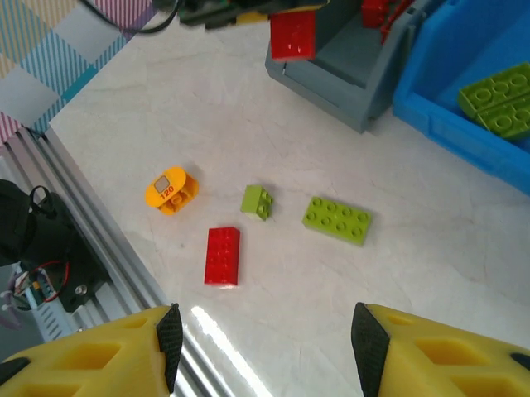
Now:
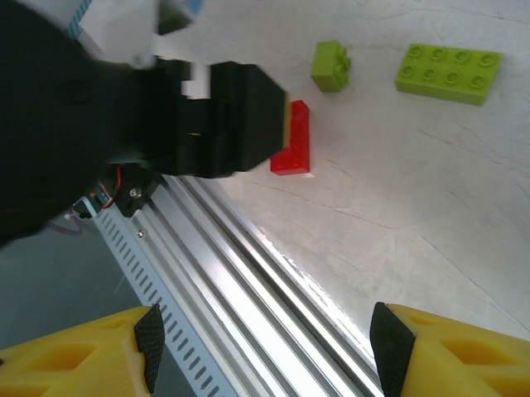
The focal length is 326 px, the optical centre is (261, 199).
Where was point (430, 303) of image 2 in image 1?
out of view
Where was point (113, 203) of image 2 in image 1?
[57, 298]
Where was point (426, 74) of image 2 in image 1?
[323, 221]
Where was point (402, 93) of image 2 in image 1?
[307, 232]
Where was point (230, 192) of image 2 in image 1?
[169, 296]
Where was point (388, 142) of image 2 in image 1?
[297, 267]
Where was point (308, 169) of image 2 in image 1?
[235, 283]
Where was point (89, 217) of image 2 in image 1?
[28, 309]
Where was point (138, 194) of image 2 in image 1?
[83, 291]
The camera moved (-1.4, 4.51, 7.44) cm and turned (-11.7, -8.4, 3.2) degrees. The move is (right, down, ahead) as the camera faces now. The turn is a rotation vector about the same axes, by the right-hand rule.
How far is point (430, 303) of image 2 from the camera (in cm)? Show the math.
Match in image 1: out of view, so can't triangulate
Estimated depth ≈ 23.5 cm
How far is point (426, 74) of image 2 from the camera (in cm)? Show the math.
Match in image 1: (323, 221)
Lens distortion: small
Without the rotation = (323, 221) rotated by (11.7, 8.4, -3.2) degrees = (375, 148)
Parallax in y = 148 - 74 = 74 px
Pixels from centre = 148 - 199 = -51 px
Depth = (focal length × move down - pixels from centre × move ahead) / parallax = (326 × 4.51 - (-51) × 7.44) / 74 = (1470.26 - (-379.44)) / 74 = 1849.7 / 74 = 25.0 cm
